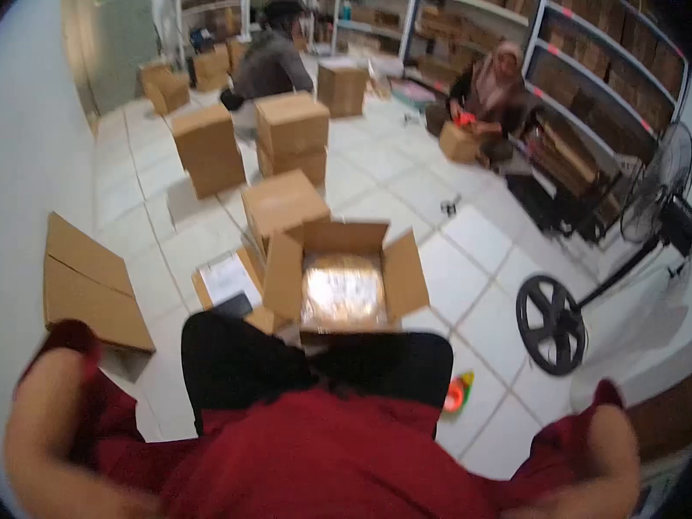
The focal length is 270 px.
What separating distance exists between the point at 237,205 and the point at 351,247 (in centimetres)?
77.1

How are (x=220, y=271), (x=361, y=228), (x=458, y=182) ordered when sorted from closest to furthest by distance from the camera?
(x=220, y=271) < (x=458, y=182) < (x=361, y=228)

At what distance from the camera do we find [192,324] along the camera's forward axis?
0.60m

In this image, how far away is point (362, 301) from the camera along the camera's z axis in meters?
0.65

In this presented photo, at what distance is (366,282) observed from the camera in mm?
688

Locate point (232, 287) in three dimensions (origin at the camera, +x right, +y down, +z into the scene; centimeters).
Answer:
(-35.3, 8.7, 77.3)

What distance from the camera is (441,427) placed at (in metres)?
0.61

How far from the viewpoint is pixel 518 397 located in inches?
26.60

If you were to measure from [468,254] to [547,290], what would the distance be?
0.42m

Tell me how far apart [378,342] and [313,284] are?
215 millimetres

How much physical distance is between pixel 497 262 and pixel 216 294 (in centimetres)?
102.8

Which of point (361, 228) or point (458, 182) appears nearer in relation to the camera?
point (458, 182)

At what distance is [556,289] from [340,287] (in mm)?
964

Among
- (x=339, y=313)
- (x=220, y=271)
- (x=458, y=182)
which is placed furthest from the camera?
(x=458, y=182)

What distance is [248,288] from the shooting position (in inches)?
30.77

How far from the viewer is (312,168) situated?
0.96 meters

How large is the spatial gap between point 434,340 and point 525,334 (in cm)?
49.7

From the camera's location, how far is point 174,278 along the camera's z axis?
0.75 metres

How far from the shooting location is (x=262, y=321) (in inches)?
28.23

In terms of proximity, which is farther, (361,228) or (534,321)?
(361,228)

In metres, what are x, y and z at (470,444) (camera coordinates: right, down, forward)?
(0.374, 0.538, 0.580)

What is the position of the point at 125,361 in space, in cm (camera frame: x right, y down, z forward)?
(-67.2, 31.5, 56.4)

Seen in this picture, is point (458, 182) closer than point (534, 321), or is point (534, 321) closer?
point (534, 321)
